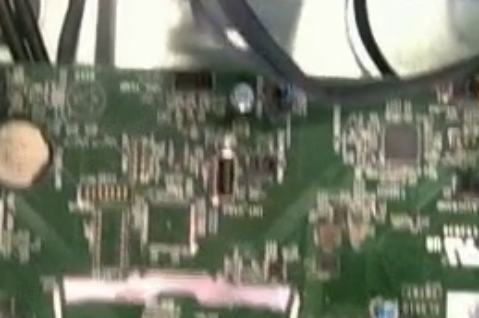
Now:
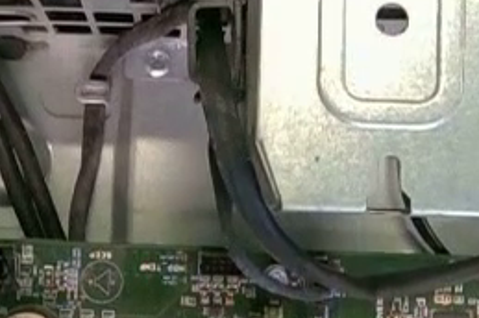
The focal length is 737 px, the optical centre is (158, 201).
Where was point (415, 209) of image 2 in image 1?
out of view
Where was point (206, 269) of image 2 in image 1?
[179, 86]
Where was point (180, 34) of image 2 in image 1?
out of view
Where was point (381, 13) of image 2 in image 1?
out of view
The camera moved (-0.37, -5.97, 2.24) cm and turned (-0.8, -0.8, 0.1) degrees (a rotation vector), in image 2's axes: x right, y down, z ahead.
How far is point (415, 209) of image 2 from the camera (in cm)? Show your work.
Match in image 1: out of view, so can't triangulate
Depth by eye ≈ 13.3 cm
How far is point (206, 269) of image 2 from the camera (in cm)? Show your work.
Match in image 1: (179, 86)
Lens distortion: small
With the camera's turn undone = (179, 86) rotated by (0.8, 0.8, -0.1) degrees = (189, 75)
Parallax in y = 75 - 269 = -194 px
Pixels from centre = 75 - 201 = -126 px
Depth = (focal length * move down - pixels from centre * move ahead) / parallax = (737 * (-5.97) - (-126) * 2.24) / (-194) = (-4399.89 - (-282.24)) / (-194) = -4117.65 / (-194) = 21.2 cm
